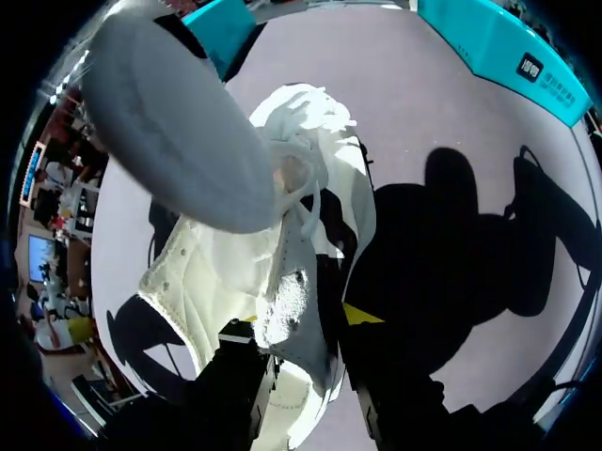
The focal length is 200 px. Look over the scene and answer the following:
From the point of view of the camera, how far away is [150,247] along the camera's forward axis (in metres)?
0.220

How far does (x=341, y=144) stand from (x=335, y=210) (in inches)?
1.87

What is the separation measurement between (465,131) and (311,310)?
0.229 metres

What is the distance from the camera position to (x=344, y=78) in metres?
0.189

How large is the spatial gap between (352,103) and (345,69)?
7.1 centimetres

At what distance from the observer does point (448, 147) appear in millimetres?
151

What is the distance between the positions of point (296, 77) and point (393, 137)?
0.157m

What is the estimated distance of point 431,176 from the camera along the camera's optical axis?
0.499 ft

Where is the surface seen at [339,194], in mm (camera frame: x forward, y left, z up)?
(111, -14, 21)

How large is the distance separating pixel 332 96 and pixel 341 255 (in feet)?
0.609

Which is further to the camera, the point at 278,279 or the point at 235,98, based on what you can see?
the point at 235,98

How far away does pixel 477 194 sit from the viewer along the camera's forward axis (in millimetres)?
138

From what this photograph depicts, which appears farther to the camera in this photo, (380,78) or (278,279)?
(380,78)

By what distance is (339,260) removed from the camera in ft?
0.327

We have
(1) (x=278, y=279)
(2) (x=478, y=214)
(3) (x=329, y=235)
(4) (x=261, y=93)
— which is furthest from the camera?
(4) (x=261, y=93)

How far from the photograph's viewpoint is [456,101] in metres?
0.153

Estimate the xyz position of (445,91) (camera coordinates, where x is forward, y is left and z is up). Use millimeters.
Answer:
(158, -162, 173)

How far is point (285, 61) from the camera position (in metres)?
0.218

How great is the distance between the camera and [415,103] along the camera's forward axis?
16.5 cm

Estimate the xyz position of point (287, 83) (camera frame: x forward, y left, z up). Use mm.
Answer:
(206, 35, 194)

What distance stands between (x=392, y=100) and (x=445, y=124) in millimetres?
64

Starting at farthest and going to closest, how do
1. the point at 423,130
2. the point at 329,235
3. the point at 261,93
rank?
the point at 261,93 → the point at 423,130 → the point at 329,235

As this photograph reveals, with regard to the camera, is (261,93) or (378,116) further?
(261,93)
